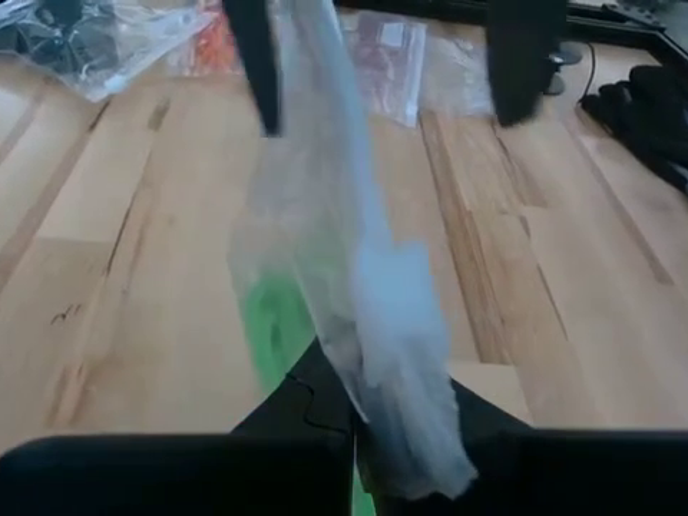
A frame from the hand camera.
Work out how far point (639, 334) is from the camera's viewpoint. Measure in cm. roughly 28.4 cm
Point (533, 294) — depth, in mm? roughly 290 mm
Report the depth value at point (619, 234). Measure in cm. roughly 34.7 cm
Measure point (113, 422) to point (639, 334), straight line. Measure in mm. roughly 288 mm
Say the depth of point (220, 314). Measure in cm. roughly 24.0 cm
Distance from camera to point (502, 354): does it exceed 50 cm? no
